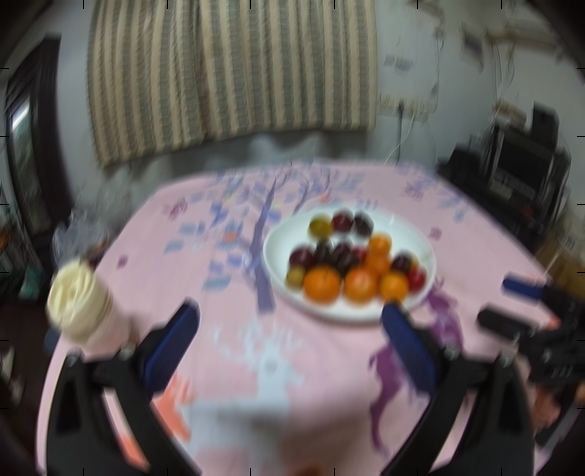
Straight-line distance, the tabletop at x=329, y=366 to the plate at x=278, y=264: 16.2 centimetres.
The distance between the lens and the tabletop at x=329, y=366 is 20.6 centimetres.
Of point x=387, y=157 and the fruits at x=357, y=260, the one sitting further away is point x=387, y=157.
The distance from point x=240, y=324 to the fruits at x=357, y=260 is 16.4 centimetres.
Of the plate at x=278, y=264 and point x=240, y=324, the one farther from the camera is the plate at x=278, y=264.
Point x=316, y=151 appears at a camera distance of 107.4 centimetres.
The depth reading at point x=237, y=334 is 24.2 centimetres.
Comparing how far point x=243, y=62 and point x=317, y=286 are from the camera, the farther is point x=243, y=62.
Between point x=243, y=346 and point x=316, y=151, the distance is 103.6 centimetres.
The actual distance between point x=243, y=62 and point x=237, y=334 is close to 98.4 centimetres.
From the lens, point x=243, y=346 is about 23.0 centimetres away.
